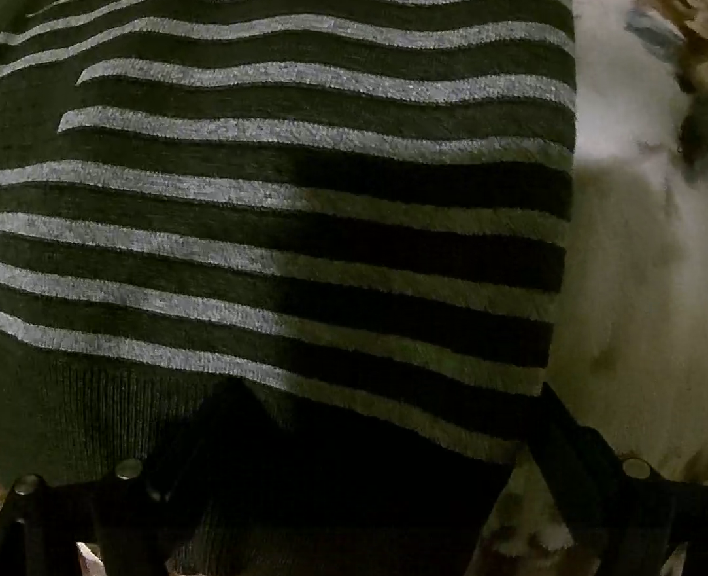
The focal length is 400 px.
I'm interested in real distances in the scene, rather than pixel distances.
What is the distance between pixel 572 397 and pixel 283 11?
15.6 cm

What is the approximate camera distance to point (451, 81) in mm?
98

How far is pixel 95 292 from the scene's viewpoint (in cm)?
11.2

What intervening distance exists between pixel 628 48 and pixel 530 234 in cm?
10.6

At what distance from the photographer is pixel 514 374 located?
0.306 ft

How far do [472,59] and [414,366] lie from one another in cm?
8.7

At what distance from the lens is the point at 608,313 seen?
0.108 metres

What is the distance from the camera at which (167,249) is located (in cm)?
11.2

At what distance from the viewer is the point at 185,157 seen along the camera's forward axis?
10.9 centimetres

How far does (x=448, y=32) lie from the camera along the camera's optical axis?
3.90 inches

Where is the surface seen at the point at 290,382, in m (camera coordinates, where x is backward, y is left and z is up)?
(-0.110, 0.018, -0.027)

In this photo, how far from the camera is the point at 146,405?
0.359ft

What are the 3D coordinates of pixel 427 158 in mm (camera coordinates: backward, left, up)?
(-101, -19, 34)

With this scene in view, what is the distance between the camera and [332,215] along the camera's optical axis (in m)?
0.106

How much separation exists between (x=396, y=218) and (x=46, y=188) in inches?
4.71

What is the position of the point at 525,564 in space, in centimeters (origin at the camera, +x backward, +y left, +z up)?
(-10.5, -5.8, -9.7)

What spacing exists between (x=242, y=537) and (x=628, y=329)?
14.3 centimetres

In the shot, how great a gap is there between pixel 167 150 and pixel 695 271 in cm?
18.5
